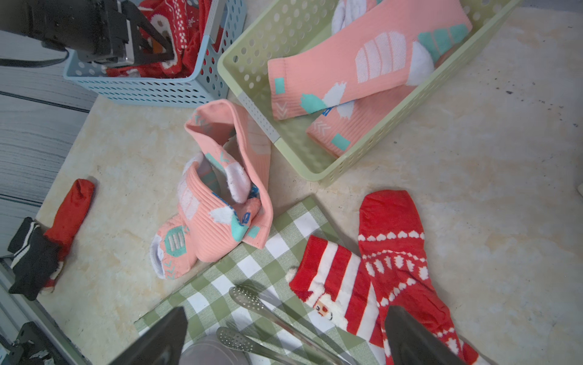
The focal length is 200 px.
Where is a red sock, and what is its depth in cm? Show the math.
Pixel: (391, 237)
Endpoints: (374, 289), (427, 272)
Span in pixels = sqrt((427 - 374)^2 + (289 - 272)^2) = 56 px
True span: about 6.0 cm
Distance = focal length * true span / span in pixels = 200 * 6.0 / 56 = 21.4 cm
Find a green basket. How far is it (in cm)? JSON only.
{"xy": [292, 26], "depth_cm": 28.5}
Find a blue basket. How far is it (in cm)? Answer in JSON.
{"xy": [191, 92], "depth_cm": 30.9}
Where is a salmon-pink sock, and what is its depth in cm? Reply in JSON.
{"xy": [365, 61], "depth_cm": 24.8}
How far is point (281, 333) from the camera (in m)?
0.26
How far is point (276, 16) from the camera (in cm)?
26.6
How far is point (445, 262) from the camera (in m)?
0.23
